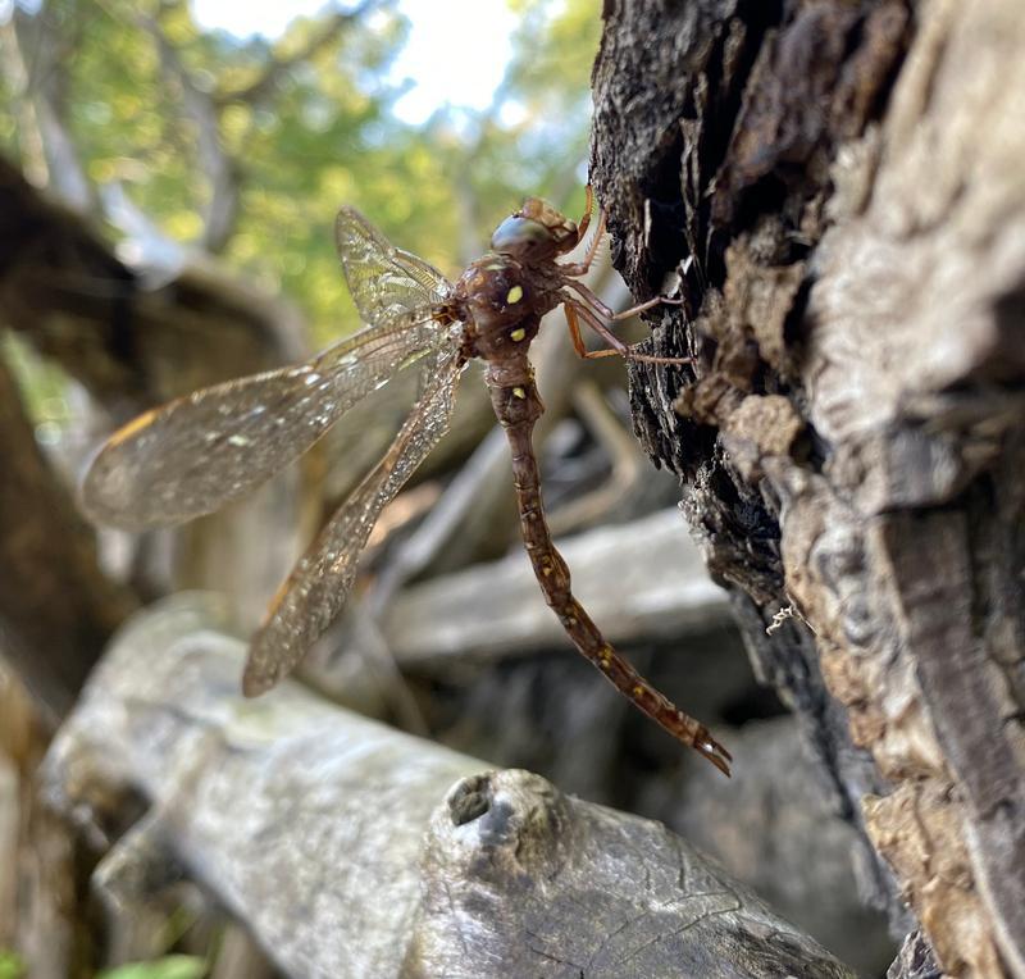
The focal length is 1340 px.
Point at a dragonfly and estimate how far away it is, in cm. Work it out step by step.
Pixel: (346, 373)
Edges: (95, 522), (669, 301)
Span in pixels = √((669 - 95)² + (522 - 301)²) = 615 px
True span ≈ 6.2 cm
Depth = focal length × true span / span in pixels = 1340 × 6.2 / 615 = 13.5 cm
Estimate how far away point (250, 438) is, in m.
0.14
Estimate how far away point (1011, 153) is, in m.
0.07
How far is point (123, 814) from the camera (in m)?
0.19
